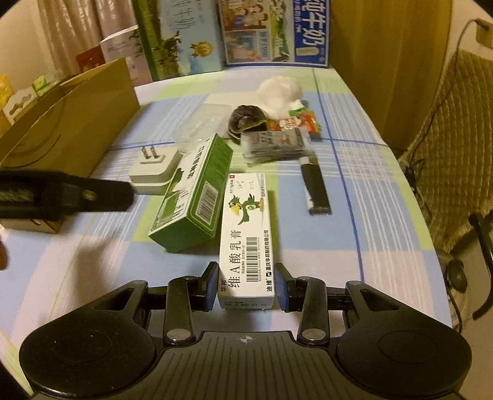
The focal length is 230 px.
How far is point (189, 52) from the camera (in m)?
0.484
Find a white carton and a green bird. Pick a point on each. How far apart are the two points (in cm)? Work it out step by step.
White carton: pixel (245, 253), depth ≈ 14.8 cm
Green bird: pixel (250, 204), depth ≈ 17.5 cm
Offset across the image ≈ 3.3 cm
Depth offset = 17.5 − 14.8 = 2.7 cm
Straight-line distance = √(offset across the image² + depth offset²) = √(3.3² + 2.7²) = 4.3 cm
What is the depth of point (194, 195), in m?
0.173
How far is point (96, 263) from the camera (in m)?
0.204
